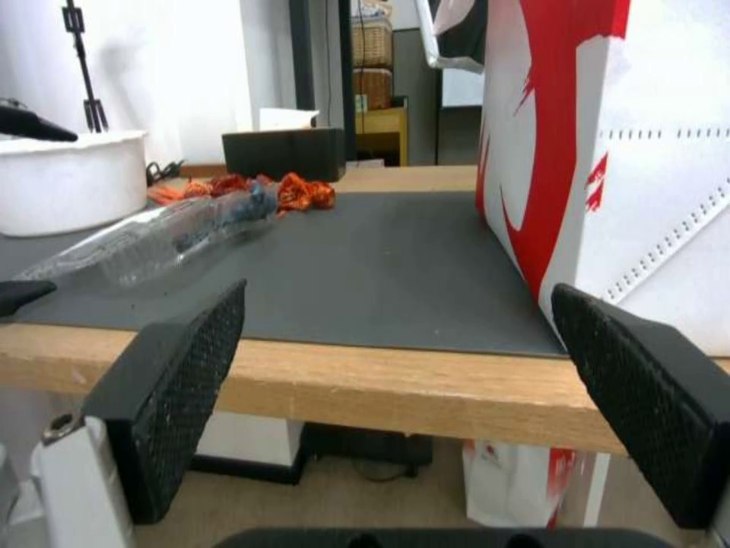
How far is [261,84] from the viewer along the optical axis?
928 millimetres

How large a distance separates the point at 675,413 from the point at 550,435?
137 mm

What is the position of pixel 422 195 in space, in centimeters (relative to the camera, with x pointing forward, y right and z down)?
(59.9, 8.9, -9.7)

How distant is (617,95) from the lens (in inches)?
7.08

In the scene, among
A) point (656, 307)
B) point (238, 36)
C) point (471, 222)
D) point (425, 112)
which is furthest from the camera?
point (425, 112)

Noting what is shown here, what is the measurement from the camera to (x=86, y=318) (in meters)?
0.306

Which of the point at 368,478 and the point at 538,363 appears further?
the point at 368,478

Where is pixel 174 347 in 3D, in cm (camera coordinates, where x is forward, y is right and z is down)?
(8.2, -4.2, 1.2)

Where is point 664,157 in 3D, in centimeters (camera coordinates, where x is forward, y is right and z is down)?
(18.7, 15.1, -4.5)

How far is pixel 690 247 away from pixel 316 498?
112.5cm

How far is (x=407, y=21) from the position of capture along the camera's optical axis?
8.452 feet

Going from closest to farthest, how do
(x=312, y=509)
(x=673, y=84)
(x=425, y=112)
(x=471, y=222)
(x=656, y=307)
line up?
(x=673, y=84) < (x=656, y=307) < (x=471, y=222) < (x=312, y=509) < (x=425, y=112)

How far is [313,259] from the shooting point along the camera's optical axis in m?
0.386

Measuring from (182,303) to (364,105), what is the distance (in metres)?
2.161

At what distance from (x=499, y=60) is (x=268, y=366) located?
0.855ft

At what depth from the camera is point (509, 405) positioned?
0.200 meters

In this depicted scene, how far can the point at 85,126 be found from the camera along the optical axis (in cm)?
97.2

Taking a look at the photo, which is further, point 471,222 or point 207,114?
point 207,114

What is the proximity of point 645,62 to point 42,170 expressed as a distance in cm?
62.2

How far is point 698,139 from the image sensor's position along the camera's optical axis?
0.603 feet

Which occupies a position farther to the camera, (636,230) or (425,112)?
(425,112)

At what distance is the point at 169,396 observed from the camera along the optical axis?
2.93 inches

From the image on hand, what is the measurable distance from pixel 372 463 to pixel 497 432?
3.615ft
